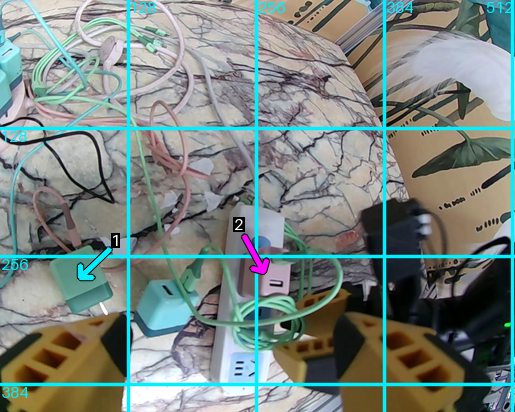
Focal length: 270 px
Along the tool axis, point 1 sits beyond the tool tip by 6.9 centimeters.
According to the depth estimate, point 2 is 19.6 centimeters from the camera.
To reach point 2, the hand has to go right.
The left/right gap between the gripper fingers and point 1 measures 10.8 centimeters to the left.
